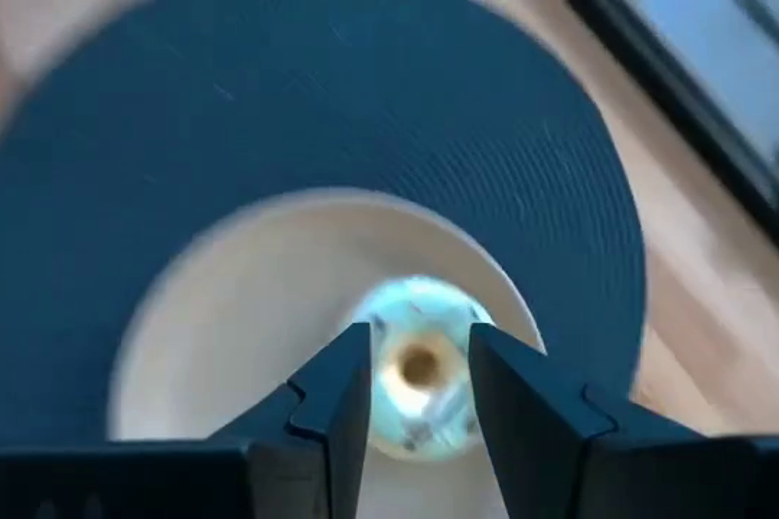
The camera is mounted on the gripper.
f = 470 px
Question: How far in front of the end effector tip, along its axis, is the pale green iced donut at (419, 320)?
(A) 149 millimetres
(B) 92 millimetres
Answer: B

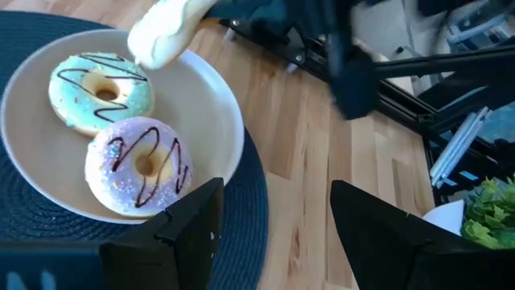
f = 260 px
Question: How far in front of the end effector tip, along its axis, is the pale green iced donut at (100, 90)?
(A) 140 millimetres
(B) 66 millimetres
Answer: A

